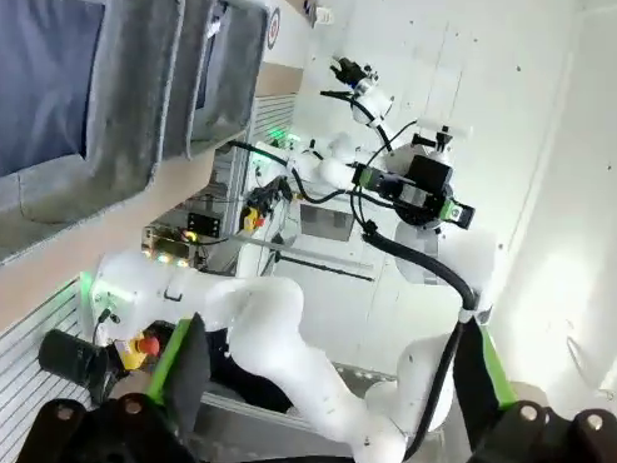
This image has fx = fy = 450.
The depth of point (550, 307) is 9 ft.
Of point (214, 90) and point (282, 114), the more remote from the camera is point (282, 114).
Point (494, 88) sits 10 ft from the camera.
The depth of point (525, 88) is 10 ft.
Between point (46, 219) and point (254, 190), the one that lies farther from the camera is point (254, 190).
